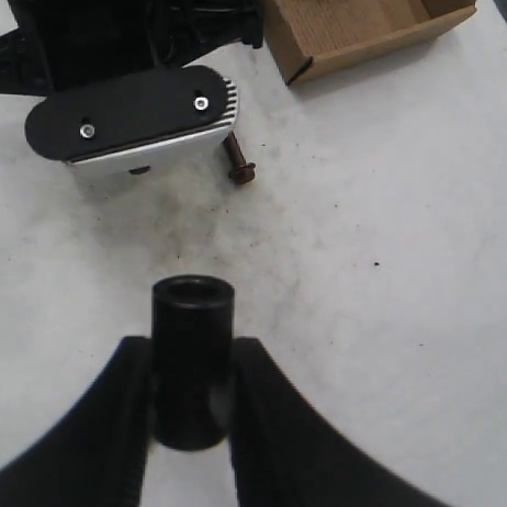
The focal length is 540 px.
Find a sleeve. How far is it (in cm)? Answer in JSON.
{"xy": [191, 318], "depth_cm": 10.4}
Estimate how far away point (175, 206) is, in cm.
36.3
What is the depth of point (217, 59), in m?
0.393
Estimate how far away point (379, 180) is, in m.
0.402
